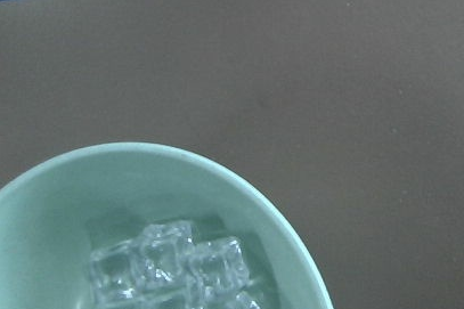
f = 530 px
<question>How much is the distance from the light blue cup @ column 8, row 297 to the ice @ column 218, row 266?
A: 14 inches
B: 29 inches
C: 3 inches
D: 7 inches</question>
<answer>C</answer>
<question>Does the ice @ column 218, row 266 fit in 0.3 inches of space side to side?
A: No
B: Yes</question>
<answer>A</answer>
